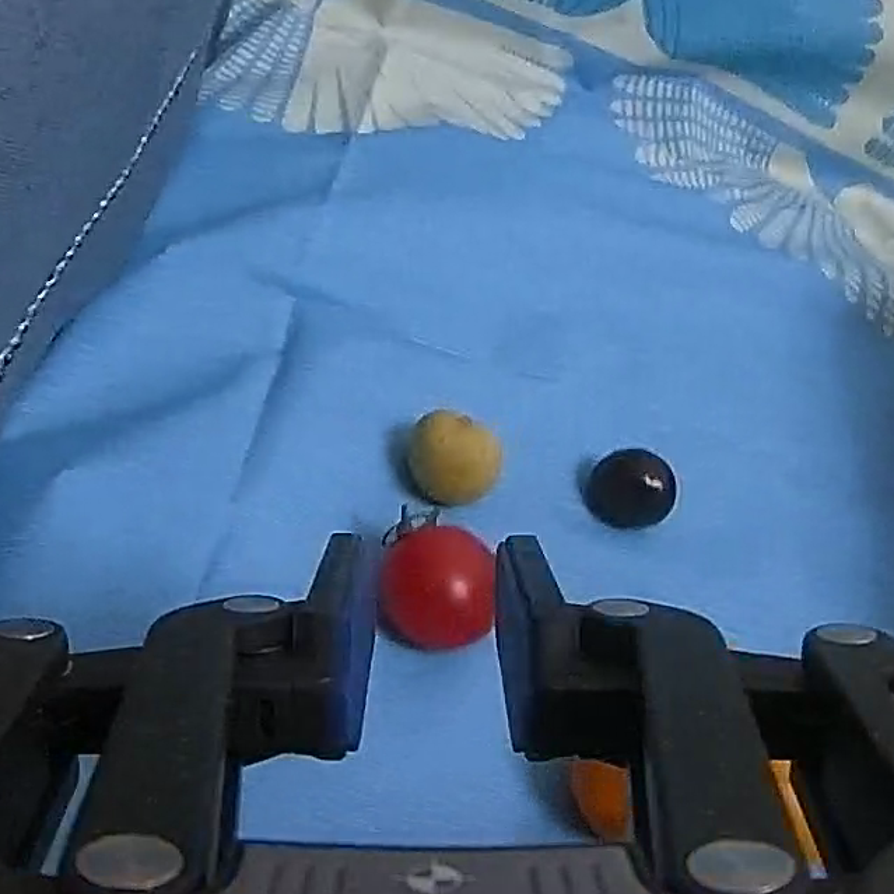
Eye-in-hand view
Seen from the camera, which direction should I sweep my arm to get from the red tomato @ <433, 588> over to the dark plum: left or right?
right

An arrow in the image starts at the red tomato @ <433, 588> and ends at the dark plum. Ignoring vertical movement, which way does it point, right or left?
right

